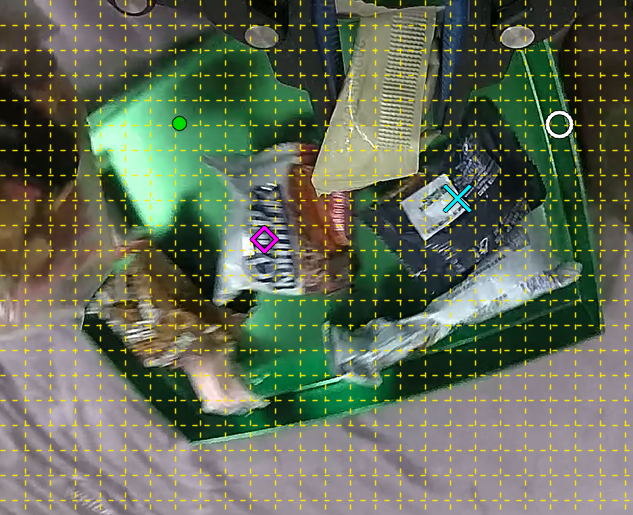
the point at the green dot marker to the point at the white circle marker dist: 0.171 m
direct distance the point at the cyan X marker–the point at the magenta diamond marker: 0.083 m
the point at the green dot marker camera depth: 0.199 m
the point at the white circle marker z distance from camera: 0.157 m
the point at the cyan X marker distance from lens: 0.178 m
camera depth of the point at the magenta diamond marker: 0.187 m
